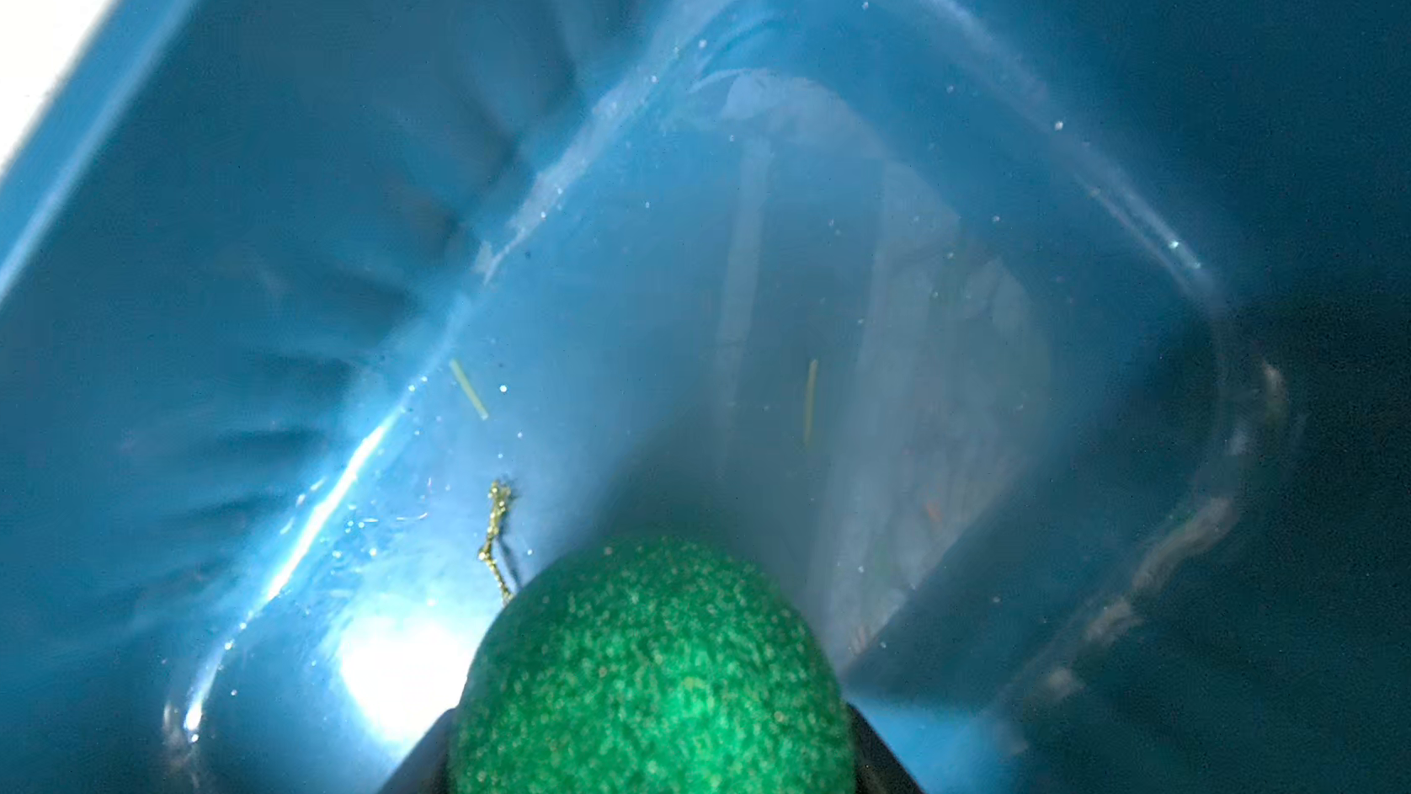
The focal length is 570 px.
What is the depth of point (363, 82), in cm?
6.5
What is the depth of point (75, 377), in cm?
6.2
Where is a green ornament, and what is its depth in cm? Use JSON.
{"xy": [654, 745], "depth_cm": 6.2}
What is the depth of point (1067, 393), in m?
0.109
